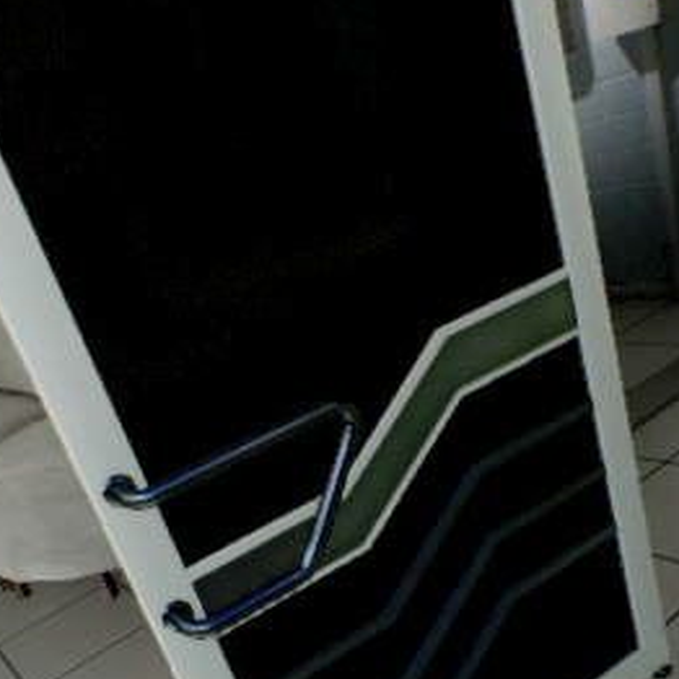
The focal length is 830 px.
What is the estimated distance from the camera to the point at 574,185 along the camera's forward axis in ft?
5.14

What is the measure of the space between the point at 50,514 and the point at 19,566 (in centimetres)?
33

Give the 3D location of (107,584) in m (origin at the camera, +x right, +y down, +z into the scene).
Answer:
(-0.88, 0.94, 3.02)

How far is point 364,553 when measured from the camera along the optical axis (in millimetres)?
1396

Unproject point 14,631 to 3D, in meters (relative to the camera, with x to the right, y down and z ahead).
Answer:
(-1.25, 1.13, 3.02)

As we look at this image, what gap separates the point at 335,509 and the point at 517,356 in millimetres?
498

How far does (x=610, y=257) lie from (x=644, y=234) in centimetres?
25

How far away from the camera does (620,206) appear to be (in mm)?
4530

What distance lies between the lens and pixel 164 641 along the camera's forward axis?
47.1 inches

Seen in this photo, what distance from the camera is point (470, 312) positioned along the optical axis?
149 cm

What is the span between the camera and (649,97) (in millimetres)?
4173

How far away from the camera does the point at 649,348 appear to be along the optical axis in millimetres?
3862

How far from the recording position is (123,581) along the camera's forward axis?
10.3 feet

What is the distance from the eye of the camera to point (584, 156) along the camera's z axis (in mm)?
4610

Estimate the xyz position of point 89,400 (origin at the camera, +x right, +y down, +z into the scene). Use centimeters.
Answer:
(-34, 9, 114)

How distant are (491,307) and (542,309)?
122 mm
